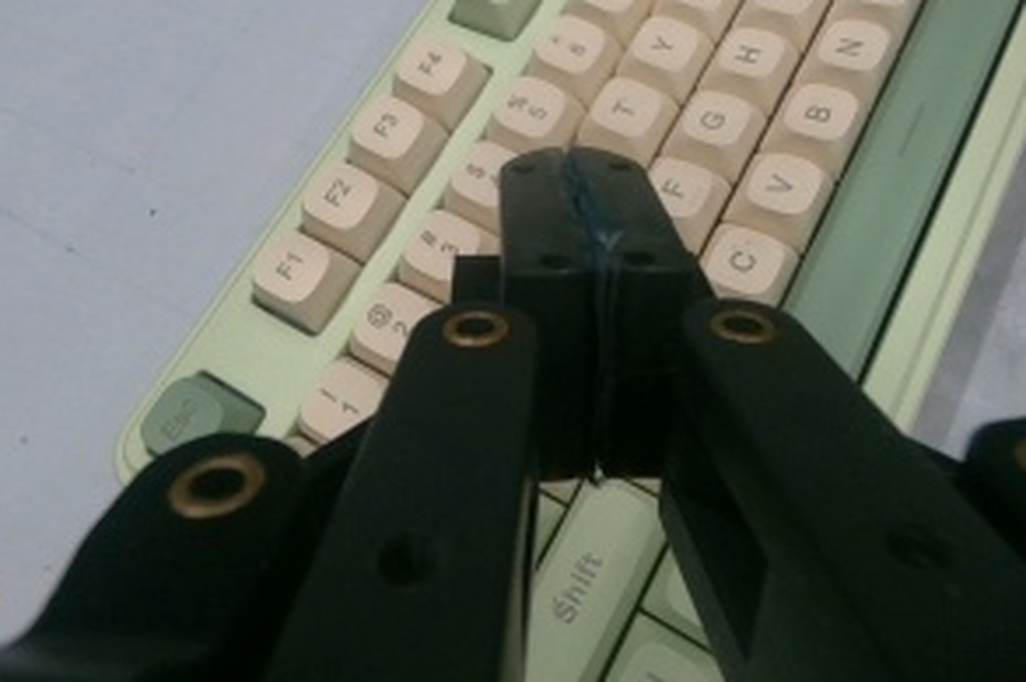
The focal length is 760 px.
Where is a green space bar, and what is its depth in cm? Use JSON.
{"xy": [852, 271], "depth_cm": 14.5}
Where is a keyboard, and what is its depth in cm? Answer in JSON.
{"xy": [768, 15], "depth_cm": 17.2}
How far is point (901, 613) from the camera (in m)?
0.048
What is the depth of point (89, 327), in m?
0.216
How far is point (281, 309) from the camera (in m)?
0.163
